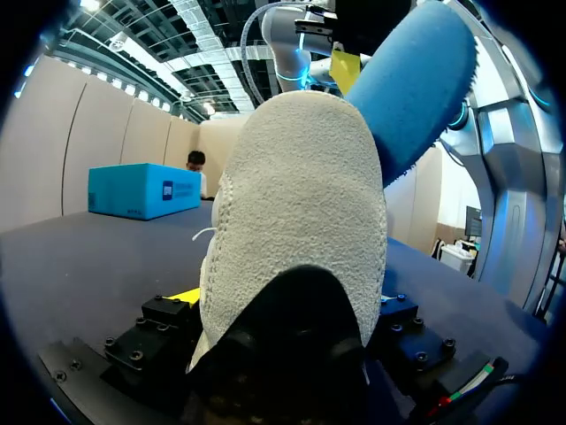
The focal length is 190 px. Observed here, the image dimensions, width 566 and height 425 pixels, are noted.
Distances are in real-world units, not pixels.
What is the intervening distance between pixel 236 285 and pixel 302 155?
0.183 ft

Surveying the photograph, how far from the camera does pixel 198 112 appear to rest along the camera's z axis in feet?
16.09

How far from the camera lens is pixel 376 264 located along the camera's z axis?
0.220 ft

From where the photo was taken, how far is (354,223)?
6.7 centimetres

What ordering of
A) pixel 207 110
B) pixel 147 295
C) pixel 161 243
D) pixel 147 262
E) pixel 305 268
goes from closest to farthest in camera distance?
pixel 305 268, pixel 147 295, pixel 147 262, pixel 161 243, pixel 207 110

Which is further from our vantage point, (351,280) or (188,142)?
(188,142)

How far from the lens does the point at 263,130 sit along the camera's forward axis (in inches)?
2.97

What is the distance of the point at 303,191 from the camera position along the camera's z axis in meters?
0.07

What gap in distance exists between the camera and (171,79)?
3.10 m

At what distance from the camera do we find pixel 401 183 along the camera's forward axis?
2.03 metres

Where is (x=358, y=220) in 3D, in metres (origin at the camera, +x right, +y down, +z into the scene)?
(0.030, 0.001, 0.068)

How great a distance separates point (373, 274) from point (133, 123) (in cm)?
244.5

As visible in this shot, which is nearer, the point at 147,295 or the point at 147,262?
the point at 147,295

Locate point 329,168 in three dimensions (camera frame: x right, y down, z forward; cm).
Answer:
(1.9, -1.9, 7.1)

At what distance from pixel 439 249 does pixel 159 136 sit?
4.14 meters

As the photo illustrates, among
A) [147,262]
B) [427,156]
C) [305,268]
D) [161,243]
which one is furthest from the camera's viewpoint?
[427,156]

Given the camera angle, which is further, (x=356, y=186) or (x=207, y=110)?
(x=207, y=110)

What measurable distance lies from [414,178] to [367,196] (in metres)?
2.74

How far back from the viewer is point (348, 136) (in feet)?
0.24

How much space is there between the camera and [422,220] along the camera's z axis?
86.65 inches

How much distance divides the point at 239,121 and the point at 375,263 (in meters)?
2.77

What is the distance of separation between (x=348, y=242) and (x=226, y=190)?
0.05 meters

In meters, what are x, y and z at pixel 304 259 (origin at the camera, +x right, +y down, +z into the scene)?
(0.008, 0.015, 0.063)
